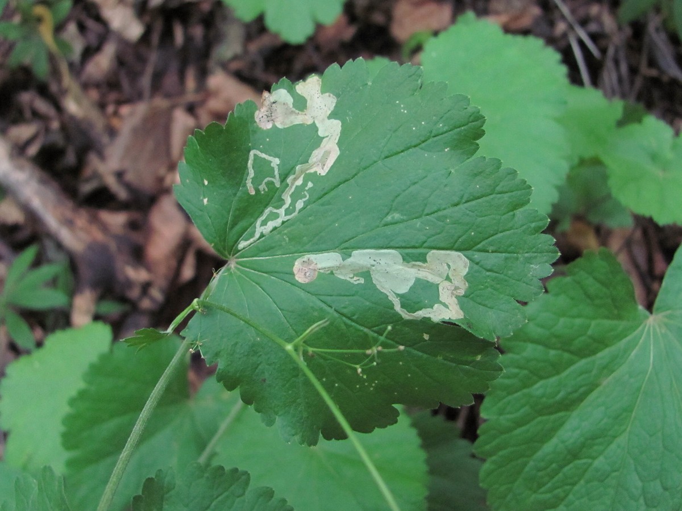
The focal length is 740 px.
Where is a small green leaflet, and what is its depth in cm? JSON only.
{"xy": [358, 248], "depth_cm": 14.3}
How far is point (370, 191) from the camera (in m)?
0.143
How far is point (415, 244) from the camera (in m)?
0.141
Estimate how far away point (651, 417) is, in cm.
15.8
